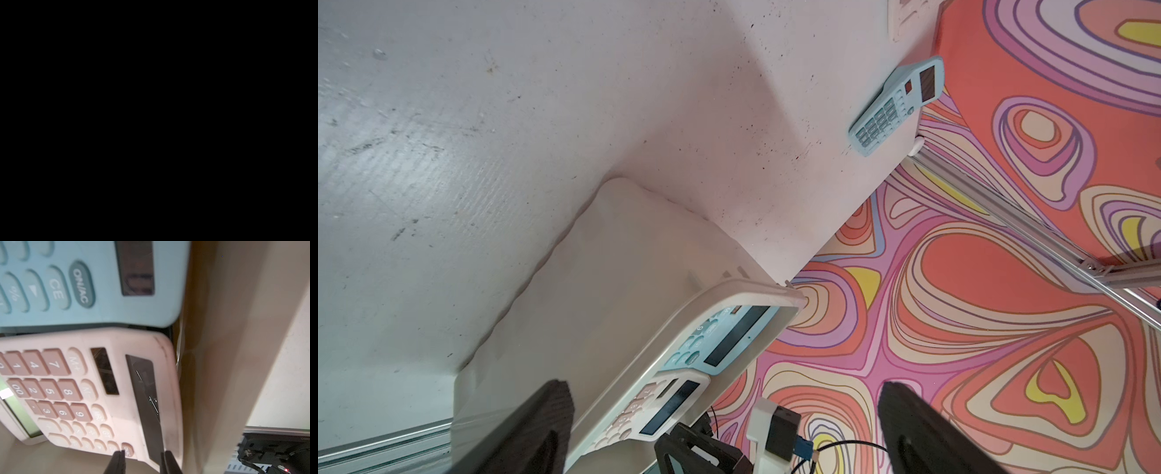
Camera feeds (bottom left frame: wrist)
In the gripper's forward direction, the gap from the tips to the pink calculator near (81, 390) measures 3.3 cm.
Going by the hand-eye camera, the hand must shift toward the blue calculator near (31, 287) up.
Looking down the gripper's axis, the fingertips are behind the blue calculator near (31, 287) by 2.8 cm.
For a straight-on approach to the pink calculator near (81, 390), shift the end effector 4.9 cm to the left and 2.8 cm up.
